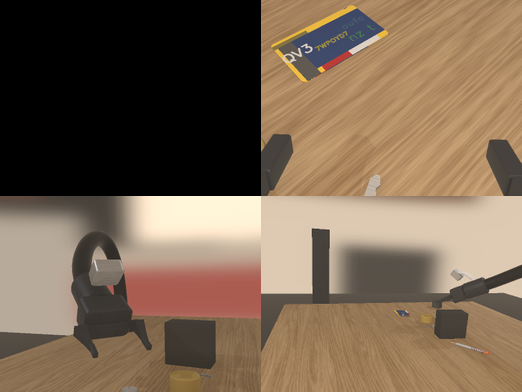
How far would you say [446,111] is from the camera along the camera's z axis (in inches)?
8.06

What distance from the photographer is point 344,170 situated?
0.178 m

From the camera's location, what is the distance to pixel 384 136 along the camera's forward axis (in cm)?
19.2

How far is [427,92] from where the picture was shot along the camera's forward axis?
21.5 cm

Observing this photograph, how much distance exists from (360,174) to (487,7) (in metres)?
0.200

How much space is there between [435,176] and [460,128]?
0.130 ft

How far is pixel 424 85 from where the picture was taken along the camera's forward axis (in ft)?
0.718

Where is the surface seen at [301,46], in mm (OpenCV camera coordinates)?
(-75, -42, 242)

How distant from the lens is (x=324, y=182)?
0.173m

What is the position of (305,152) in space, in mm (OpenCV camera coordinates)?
(-55, 35, 185)

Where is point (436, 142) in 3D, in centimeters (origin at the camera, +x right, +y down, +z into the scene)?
(3.0, 2.9, 19.0)

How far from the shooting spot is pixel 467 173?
0.177m

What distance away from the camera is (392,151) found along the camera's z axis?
0.186 metres

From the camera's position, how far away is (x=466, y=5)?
27.8cm
